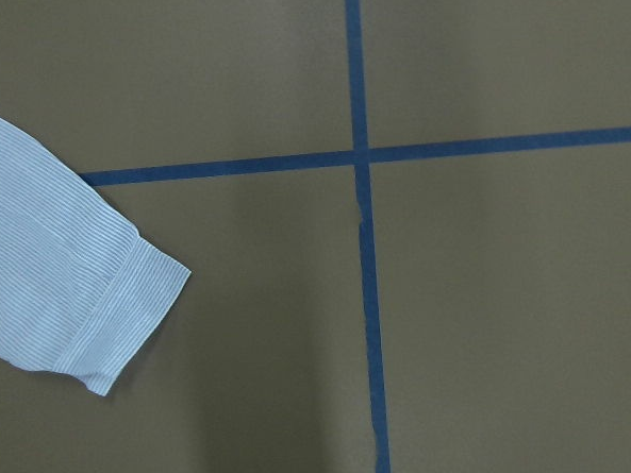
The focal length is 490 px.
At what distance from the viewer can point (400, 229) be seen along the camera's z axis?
0.327 m

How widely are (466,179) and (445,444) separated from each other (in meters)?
0.175

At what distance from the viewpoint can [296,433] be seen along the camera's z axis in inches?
12.96

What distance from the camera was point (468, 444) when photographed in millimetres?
320

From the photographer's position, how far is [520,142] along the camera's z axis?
1.055ft

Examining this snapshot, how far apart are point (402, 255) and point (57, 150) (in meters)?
0.252

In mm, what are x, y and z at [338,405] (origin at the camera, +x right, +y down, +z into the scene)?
(16, 112, 327)

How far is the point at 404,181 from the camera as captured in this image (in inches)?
12.91

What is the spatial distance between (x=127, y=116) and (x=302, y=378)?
0.715 feet

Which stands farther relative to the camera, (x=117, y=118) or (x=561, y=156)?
(x=117, y=118)

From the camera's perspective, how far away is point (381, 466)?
32.4 cm

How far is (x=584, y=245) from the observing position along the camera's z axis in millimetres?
317

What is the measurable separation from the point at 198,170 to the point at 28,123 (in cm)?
12.9

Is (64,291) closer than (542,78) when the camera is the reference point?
No

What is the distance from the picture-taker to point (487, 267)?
1.056ft

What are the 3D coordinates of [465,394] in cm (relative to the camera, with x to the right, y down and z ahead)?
(9.8, 10.4, 32.1)

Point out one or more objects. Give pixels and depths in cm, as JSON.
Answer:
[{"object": "cuff", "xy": [101, 308], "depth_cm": 34.1}]
